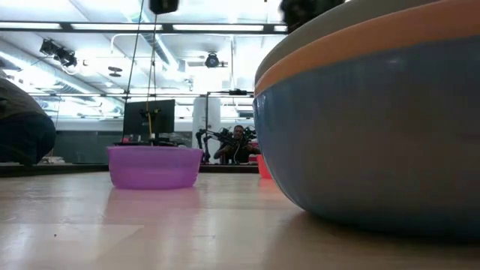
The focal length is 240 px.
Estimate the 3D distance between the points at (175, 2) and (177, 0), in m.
0.010
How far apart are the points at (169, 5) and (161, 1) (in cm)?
2.5
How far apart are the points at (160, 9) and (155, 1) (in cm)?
3.0
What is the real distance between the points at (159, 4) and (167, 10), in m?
0.019
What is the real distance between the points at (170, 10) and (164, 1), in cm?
2.3
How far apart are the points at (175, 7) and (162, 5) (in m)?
0.030
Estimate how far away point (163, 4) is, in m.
0.502
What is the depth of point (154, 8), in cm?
48.7
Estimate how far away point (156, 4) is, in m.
0.483
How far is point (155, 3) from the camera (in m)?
0.480
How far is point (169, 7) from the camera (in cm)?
52.3
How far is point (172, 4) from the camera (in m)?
0.527
